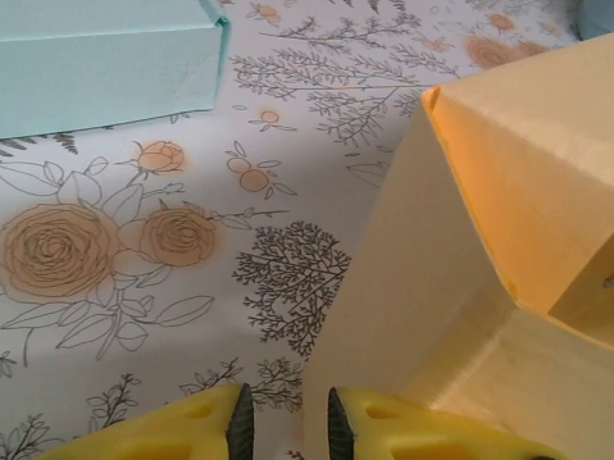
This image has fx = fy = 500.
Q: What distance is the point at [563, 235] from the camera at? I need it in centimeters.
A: ~9.1 centimetres
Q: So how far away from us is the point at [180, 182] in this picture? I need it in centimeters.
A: ~19.7 centimetres
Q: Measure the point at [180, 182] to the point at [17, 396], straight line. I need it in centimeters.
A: ~9.5 centimetres
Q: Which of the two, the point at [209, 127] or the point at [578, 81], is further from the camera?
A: the point at [209, 127]
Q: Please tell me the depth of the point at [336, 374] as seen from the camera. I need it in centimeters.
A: ~12.8 centimetres
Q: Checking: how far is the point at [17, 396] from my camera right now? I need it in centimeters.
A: ~13.6 centimetres
